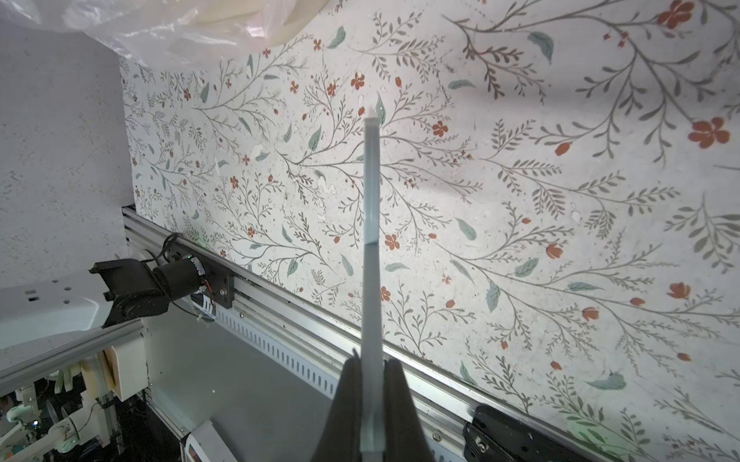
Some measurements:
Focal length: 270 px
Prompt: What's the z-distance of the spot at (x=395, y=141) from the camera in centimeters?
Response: 28.1 cm

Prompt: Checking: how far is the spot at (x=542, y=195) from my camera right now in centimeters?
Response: 22.6 cm

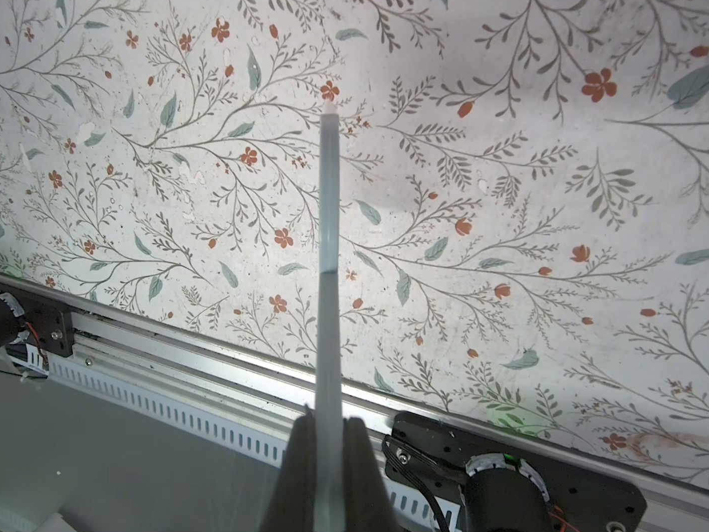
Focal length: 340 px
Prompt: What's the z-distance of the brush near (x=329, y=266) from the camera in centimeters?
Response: 13.4 cm

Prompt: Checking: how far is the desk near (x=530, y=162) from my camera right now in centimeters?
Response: 24.1 cm

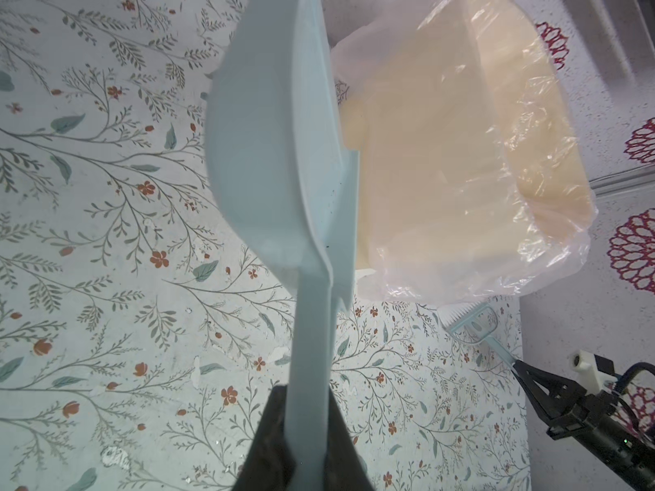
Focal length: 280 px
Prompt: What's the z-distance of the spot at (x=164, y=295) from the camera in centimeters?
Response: 28.2 cm

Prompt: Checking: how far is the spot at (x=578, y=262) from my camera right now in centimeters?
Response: 25.9 cm

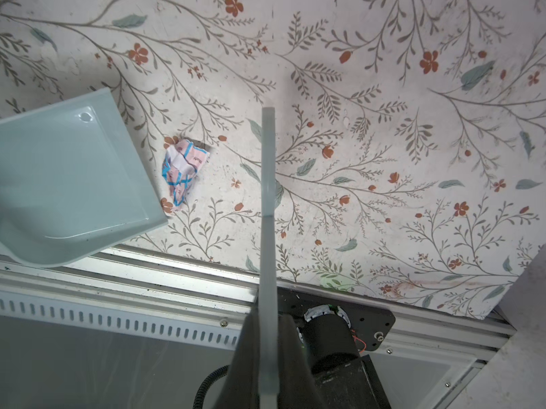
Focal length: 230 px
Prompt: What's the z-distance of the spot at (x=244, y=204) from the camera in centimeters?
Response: 25.0 cm

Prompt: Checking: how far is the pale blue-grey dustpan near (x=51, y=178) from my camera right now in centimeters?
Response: 21.1 cm

